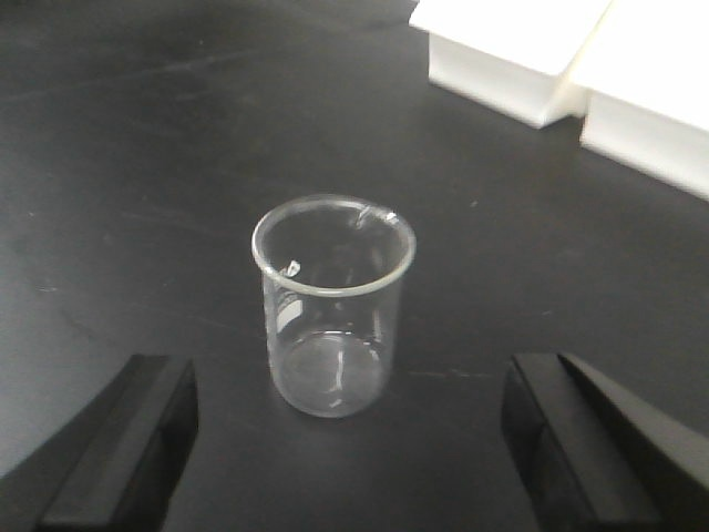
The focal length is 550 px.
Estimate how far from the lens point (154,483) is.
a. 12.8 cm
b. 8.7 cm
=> b.
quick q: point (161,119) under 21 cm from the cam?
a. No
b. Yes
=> a.
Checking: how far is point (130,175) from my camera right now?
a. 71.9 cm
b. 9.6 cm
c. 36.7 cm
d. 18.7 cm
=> c.
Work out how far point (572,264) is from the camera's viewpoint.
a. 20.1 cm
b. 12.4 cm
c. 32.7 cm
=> c.
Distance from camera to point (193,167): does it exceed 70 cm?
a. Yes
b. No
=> b.
